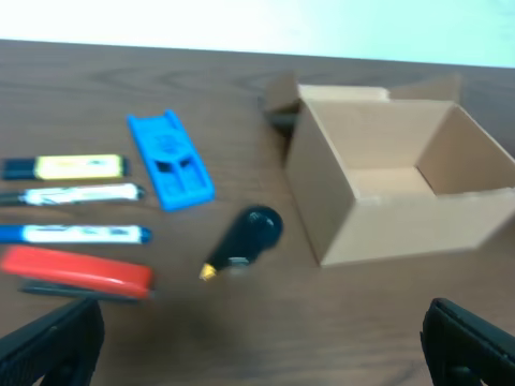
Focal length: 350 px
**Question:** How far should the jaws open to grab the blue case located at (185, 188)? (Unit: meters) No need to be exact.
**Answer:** 0.05

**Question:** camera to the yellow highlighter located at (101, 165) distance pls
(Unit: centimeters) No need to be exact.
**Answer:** 35

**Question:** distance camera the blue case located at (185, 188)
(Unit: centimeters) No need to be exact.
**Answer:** 35

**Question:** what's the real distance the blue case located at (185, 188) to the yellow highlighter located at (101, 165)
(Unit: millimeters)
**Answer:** 91

